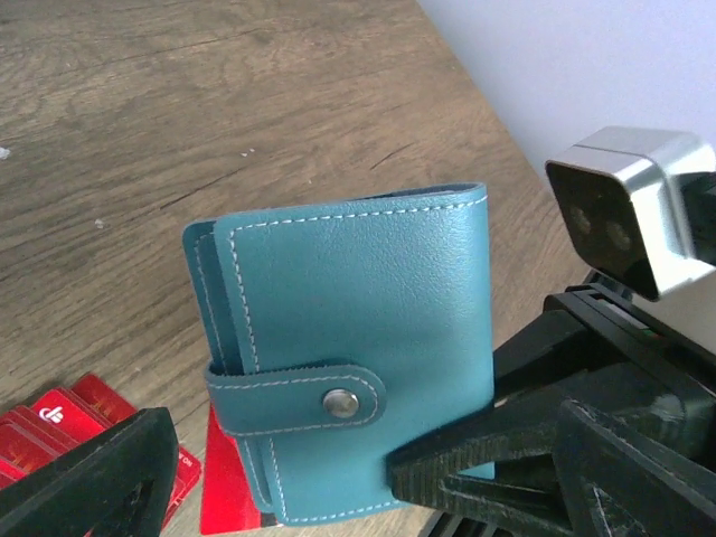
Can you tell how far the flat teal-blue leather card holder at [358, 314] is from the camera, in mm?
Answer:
~115 mm
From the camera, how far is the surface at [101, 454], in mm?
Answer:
~70 mm
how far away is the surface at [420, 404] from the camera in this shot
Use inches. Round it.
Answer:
~5 in
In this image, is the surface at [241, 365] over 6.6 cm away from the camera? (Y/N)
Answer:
Y
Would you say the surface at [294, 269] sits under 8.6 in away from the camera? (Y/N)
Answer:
Y
